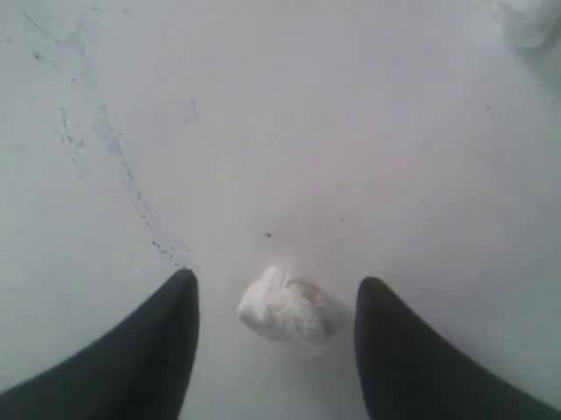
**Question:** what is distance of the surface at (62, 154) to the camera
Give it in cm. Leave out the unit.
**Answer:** 14.1

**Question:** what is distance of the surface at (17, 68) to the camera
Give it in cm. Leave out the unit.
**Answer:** 13.8

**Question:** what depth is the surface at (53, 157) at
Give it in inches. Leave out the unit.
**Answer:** 5.6

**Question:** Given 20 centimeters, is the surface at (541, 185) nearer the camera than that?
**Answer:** yep

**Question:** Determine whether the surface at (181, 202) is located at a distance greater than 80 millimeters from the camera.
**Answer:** yep

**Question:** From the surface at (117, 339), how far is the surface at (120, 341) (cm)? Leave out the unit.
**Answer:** 0.1

